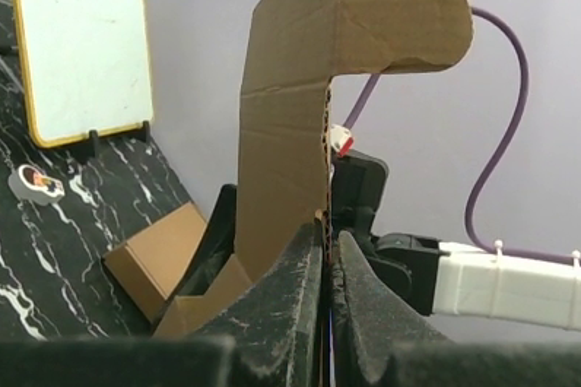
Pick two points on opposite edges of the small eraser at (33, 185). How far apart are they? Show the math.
True span ≈ 4.8 cm
Edges: (12, 174), (59, 200)
Span in pixels = sqrt((59 - 12)^2 + (200 - 174)^2) = 54 px
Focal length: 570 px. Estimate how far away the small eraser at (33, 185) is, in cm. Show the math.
Depth = focal length * true span / span in pixels = 570 * 4.8 / 54 = 50.7 cm
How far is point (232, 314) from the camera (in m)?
0.089
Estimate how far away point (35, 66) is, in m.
0.547
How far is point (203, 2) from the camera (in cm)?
89.9
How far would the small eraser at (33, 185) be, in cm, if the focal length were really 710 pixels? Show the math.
Depth = focal length * true span / span in pixels = 710 * 4.8 / 54 = 63.1 cm
